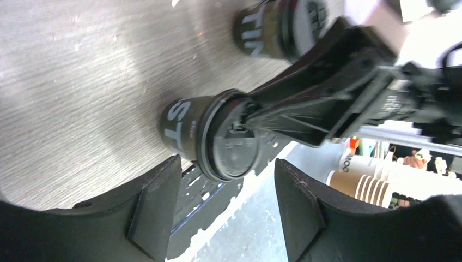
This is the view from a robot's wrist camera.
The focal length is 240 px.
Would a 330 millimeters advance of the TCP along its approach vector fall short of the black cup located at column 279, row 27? No
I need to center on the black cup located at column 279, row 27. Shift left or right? Right
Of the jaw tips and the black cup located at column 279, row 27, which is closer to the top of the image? The black cup located at column 279, row 27
